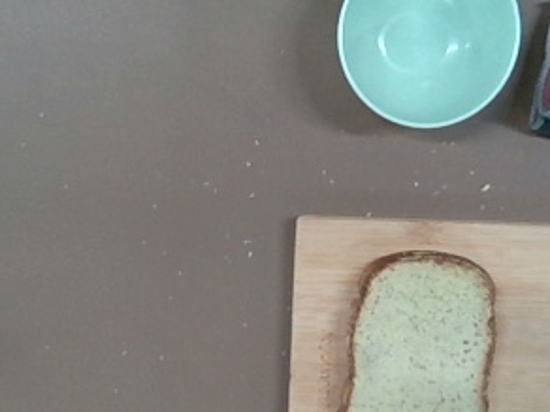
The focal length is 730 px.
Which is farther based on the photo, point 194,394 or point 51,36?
point 194,394

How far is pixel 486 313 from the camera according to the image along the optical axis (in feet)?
1.777

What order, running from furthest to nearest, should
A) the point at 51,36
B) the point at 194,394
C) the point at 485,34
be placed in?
the point at 194,394, the point at 51,36, the point at 485,34

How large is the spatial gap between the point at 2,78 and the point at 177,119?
131 millimetres

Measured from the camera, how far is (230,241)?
55.4 centimetres

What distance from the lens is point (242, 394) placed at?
1.869 feet

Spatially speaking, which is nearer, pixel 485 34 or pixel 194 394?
pixel 485 34

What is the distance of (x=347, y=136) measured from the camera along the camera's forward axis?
0.543 m

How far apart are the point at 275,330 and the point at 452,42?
249 mm

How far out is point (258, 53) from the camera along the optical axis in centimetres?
53.6

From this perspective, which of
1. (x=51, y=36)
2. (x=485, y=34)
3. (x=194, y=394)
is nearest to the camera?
(x=485, y=34)

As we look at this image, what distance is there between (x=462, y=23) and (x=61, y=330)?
1.228 ft

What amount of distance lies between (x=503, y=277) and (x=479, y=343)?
0.174 feet

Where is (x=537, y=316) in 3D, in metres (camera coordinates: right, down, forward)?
(0.198, 0.084, 0.546)

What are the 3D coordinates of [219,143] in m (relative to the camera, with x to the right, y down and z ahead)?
(-0.041, -0.045, 0.544)

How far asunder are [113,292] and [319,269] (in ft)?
0.522

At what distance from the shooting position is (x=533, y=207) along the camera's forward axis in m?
0.549

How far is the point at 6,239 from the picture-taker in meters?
0.554

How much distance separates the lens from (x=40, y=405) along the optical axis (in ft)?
1.875

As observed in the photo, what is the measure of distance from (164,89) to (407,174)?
0.190 meters

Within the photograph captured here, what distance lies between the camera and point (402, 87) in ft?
1.706

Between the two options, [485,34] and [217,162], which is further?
[217,162]

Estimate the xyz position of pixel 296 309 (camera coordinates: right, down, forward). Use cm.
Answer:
(1.6, 7.9, 54.8)
